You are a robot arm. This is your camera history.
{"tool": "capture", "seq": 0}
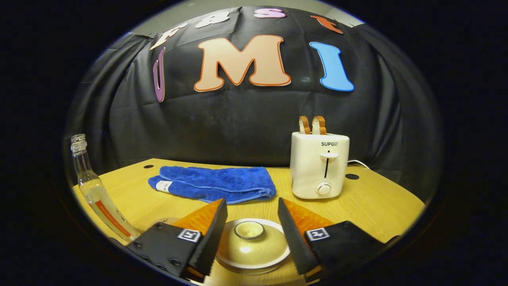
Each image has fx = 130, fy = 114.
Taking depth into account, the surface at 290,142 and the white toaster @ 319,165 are 24 cm apart.
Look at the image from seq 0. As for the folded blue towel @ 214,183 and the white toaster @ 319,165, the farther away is the folded blue towel.
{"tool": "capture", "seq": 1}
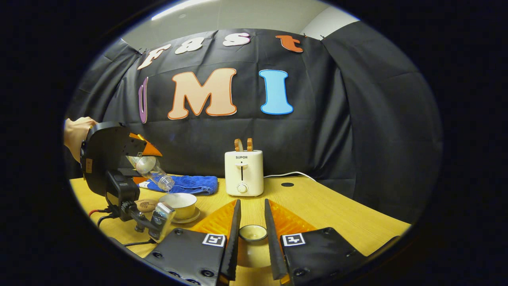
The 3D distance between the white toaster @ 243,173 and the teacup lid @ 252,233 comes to 29 cm.
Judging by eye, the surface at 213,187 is 42 cm from the camera.
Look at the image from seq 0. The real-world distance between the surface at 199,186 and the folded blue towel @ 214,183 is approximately 4 cm.
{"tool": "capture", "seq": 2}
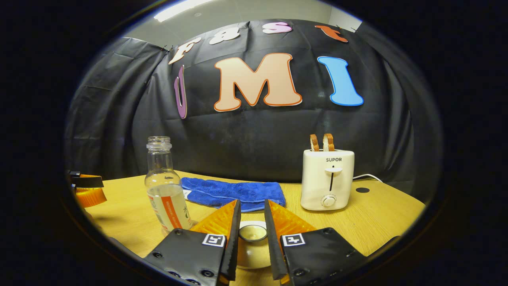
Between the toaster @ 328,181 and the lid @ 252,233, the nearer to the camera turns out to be the lid.
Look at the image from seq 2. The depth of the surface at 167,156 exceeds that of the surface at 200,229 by 8 cm.
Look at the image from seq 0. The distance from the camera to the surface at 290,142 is 46 cm.
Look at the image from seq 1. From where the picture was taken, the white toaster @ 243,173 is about 38 cm away.
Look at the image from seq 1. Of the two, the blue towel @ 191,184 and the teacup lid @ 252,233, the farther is the blue towel.
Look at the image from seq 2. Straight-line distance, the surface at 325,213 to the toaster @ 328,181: 10 cm.
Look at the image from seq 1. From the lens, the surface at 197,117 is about 57 cm away.
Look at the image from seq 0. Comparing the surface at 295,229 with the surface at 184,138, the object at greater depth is the surface at 184,138.
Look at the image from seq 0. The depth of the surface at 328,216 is 18 cm.
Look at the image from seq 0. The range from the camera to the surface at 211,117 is 46 cm.
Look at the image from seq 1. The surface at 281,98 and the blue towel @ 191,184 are 61 cm apart.
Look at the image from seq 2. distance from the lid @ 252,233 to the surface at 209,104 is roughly 58 cm
